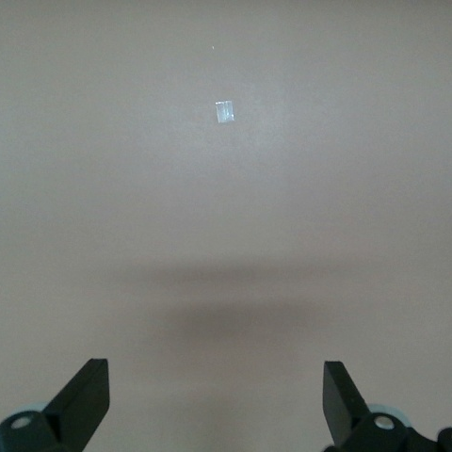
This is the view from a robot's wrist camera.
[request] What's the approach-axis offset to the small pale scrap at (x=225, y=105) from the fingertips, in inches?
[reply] 15.5
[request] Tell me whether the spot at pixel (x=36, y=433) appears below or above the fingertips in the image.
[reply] below
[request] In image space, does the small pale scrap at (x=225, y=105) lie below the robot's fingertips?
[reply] no
